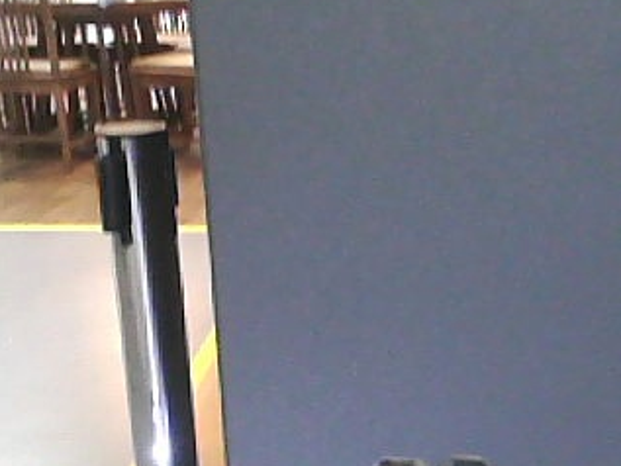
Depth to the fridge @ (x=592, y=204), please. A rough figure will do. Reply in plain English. 48 cm from the camera.
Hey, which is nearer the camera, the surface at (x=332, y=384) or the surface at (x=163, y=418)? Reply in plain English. The surface at (x=332, y=384), by the look of it.
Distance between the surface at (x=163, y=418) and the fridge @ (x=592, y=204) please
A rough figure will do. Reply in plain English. roughly 60 cm
